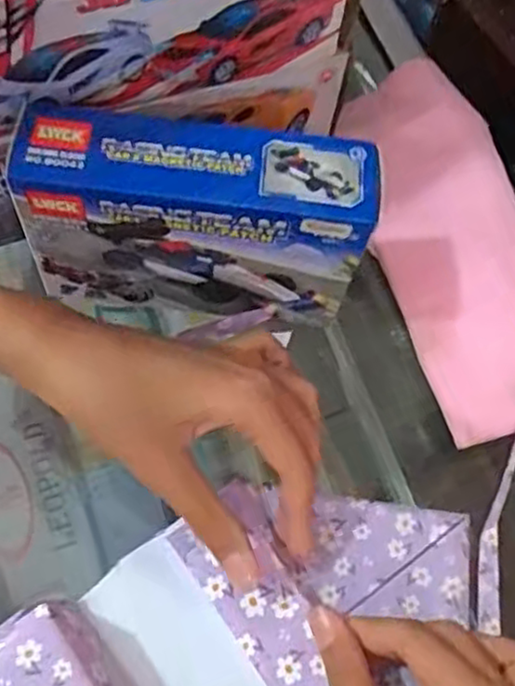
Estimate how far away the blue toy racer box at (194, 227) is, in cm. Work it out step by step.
Opposite edges: (4, 171), (379, 216)
True size: about 17.1 cm
Apparent size = sqrt((379 - 4)^2 + (216 - 171)^2) = 378 px
Focal length: about 690 px
Depth = focal length * true size / apparent size = 690 * 17.1 / 378 = 31.2 cm
